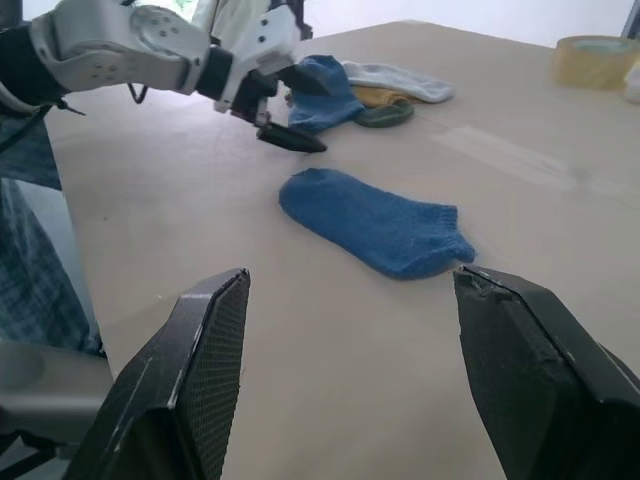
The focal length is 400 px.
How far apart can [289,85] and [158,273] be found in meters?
0.258

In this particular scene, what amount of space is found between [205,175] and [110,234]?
0.353 ft

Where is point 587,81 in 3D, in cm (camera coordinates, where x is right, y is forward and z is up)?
(35.8, 51.7, 21.2)

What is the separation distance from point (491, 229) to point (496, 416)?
242 mm

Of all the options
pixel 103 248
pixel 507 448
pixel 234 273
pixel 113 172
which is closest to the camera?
pixel 507 448

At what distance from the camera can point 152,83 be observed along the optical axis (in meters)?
0.343

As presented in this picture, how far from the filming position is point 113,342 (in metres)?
0.236

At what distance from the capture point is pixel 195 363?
6.4 centimetres

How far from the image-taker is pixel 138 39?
31.6 cm

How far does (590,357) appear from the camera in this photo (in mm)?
61

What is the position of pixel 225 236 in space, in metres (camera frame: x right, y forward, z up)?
(-0.072, 0.310, 0.004)

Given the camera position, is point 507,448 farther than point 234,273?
No

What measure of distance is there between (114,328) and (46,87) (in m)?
0.215

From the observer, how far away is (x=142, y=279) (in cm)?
27.7

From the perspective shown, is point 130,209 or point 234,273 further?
point 130,209

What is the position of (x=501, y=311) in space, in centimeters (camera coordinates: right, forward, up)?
(3.5, 7.5, -1.3)

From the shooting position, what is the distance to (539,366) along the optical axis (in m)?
0.062

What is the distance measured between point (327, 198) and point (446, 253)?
108mm

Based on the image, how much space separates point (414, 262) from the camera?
0.862 ft

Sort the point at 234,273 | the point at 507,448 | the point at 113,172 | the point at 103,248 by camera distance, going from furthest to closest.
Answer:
the point at 113,172, the point at 103,248, the point at 234,273, the point at 507,448

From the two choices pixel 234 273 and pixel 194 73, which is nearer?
pixel 234 273

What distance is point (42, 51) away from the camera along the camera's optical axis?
0.987 ft

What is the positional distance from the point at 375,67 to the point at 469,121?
16.6 cm
